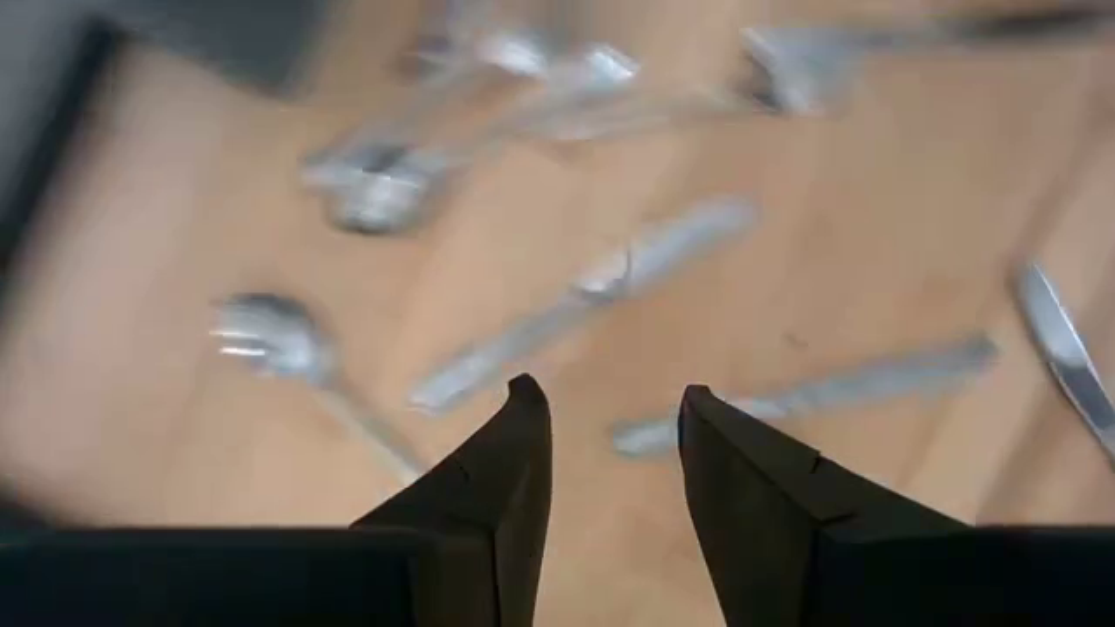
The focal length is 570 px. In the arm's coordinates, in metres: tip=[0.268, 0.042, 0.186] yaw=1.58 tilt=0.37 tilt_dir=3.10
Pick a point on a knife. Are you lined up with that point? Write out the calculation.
Knife: pixel (593, 298)
Where the gripper would land: (575, 360)
Gap right in the image: about 0.010 m
Gap up in the image: about 0.034 m
Image right, in the arm's axes = (cos(yaw), sin(yaw)) = (cos(1.58), sin(1.58)) = (-0.009, 1.000)
Image up, in the arm's axes = (-sin(yaw), cos(yaw)) = (-1.000, -0.009)
Move = gap right * image right + gap up * image up = 0.010 * (-0.009, 1.000) + 0.034 * (-1.000, -0.009) = (-0.034, 0.010) m
New position = tip + move = (0.268, 0.042) + (-0.034, 0.010) = (0.234, 0.052) m
Distance to move = sqrt((-0.034)^2 + 0.010^2) = 0.035 m
Lined up (within 0.02 m)? 0.035 >= 0.02, so no
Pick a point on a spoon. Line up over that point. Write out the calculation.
Spoon: pixel (277, 340)
Where the gripper would land: (575, 360)
Gap right in the image: about -0.162 m
Gap up in the image: about 0.012 m
Image right, in the arm's axes = (cos(yaw), sin(yaw)) = (cos(1.58), sin(1.58)) = (-0.009, 1.000)
Image up, in the arm's axes = (-sin(yaw), cos(yaw)) = (-1.000, -0.009)
Move = gap right * image right + gap up * image up = -0.162 * (-0.009, 1.000) + 0.012 * (-1.000, -0.009) = (-0.011, -0.162) m
New position = tip + move = (0.268, 0.042) + (-0.011, -0.162) = (0.257, -0.120) m
Distance to move = sqrt((-0.011)^2 + (-0.162)^2) = 0.162 m
Lined up before the move (within 0.02 m)? 0.162 >= 0.02, so no
